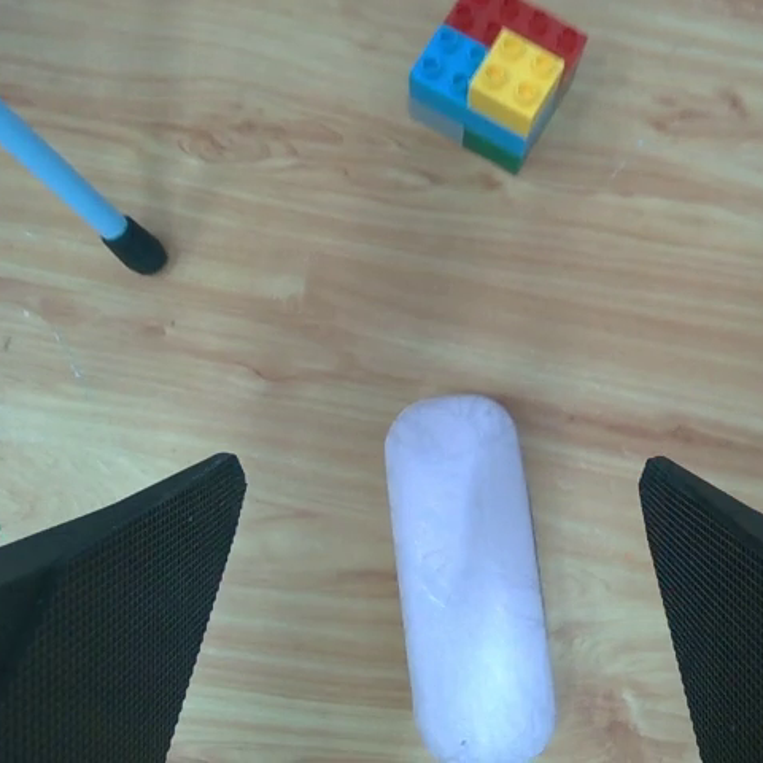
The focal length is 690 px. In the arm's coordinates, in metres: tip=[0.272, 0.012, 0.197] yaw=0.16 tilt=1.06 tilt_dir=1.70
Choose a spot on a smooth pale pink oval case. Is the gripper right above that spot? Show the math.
Smooth pale pink oval case: pixel (474, 620)
Going straight down, the gripper lands at: (433, 488)
Offset right in the image ≈ 0.017 m
Offset up in the image ≈ -0.054 m
Image right, in the arm's axes = (cos(yaw), sin(yaw)) = (cos(0.16), sin(0.16)) = (0.987, 0.159)
Image up, in the arm's axes = (-sin(yaw), cos(yaw)) = (-0.159, 0.987)
Move = offset right × image right + offset up × image up = 0.017 × (0.987, 0.159) + (-0.054) × (-0.159, 0.987) = (0.025, -0.051) m
Target = tip + move = (0.272, 0.012) + (0.025, -0.051) = (0.297, -0.039) m
Length of the move = √(0.025² + (-0.051)²) = 0.057 m
Lined up (within 0.02 m)? 0.057 ≥ 0.02, so no
